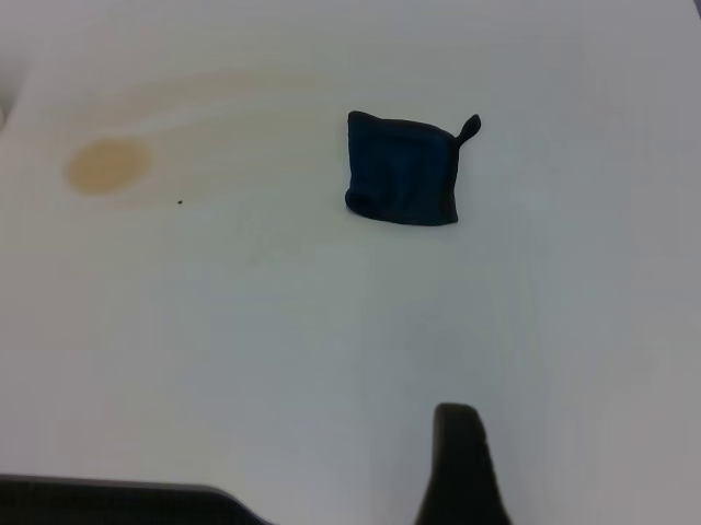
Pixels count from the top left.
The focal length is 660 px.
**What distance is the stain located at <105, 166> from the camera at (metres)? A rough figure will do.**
0.62

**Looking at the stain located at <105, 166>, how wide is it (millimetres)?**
76

